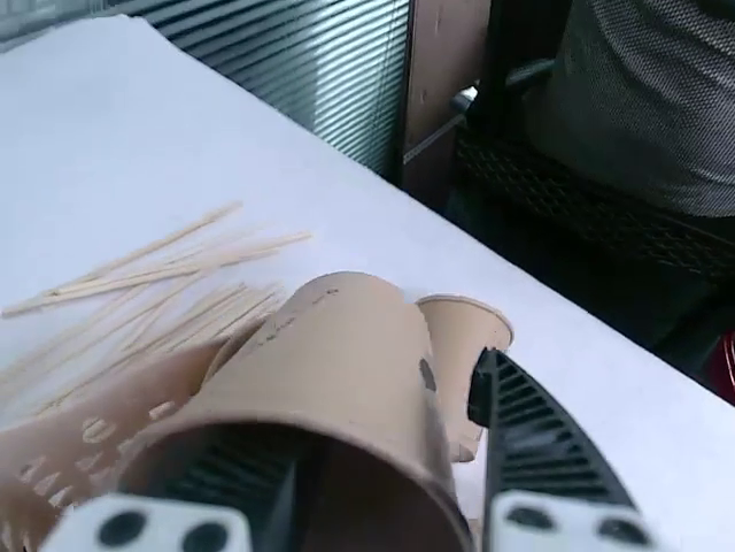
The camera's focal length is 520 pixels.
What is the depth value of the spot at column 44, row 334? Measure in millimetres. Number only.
372
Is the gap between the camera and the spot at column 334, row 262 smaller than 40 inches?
yes
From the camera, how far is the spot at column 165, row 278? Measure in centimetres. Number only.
41.4
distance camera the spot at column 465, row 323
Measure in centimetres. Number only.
34.2
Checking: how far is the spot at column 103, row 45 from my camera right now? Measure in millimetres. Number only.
583
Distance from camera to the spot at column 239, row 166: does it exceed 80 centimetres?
no
